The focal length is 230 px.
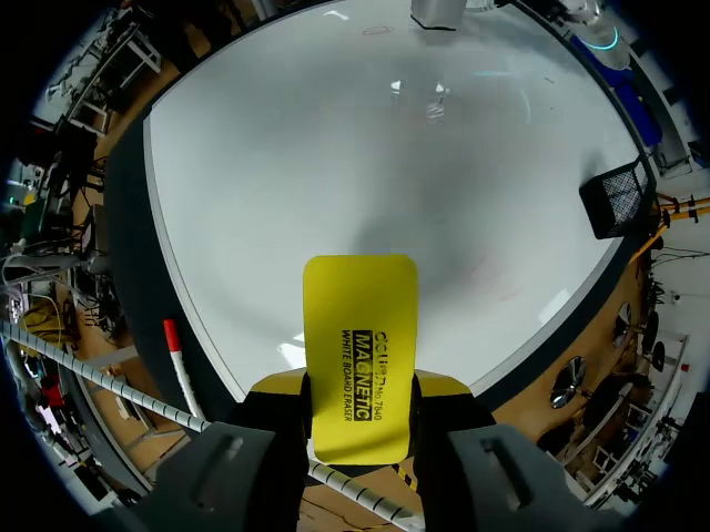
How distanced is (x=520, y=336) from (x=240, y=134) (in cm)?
35.3

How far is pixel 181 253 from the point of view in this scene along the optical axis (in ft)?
0.635

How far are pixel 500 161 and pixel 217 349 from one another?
33.9 centimetres

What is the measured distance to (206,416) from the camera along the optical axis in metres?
0.201

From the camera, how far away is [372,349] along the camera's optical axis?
0.089 meters

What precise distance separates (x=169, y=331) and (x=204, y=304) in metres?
0.071

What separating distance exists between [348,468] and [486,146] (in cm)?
37.5

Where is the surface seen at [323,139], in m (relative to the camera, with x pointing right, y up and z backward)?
(-0.035, 0.122, -0.189)

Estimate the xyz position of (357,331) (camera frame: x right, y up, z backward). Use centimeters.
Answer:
(-0.1, -2.4, -8.9)

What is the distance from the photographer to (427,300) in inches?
7.39

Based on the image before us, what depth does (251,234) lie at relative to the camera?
191 millimetres

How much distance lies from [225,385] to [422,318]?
0.682ft

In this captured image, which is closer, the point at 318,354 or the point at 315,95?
the point at 318,354

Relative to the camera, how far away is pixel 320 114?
0.189 meters

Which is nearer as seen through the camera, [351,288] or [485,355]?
[351,288]

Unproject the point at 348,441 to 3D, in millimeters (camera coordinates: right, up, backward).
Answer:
(-5, -77, -85)

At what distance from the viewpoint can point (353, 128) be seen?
0.618ft

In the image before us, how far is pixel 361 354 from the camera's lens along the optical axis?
0.088 m

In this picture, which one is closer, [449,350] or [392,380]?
[392,380]

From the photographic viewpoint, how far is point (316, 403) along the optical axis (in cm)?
8.7

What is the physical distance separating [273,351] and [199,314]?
0.090 metres
